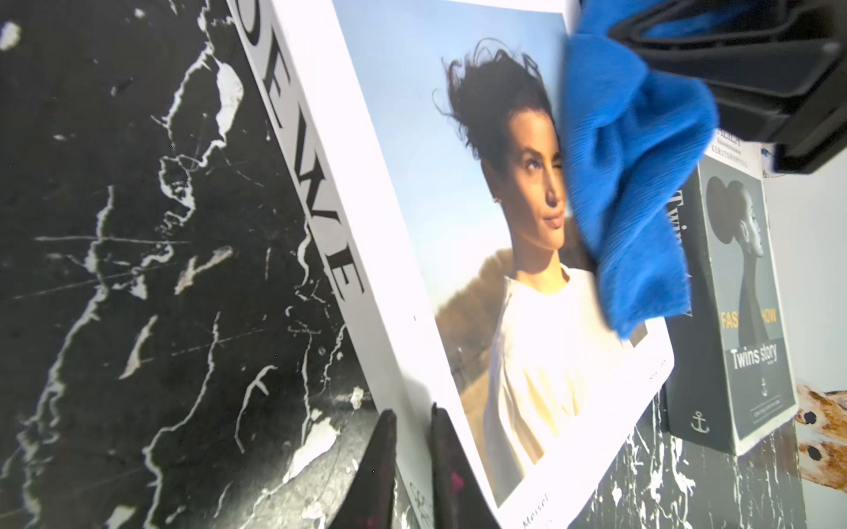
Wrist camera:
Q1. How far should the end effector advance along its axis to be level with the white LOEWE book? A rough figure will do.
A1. 7 cm

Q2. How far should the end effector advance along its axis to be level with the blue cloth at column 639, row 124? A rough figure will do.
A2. 10 cm

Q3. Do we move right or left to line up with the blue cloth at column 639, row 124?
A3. right

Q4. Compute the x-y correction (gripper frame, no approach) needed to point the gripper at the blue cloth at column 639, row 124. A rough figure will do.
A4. 12 cm right and 8 cm up

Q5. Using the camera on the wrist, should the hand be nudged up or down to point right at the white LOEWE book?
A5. up

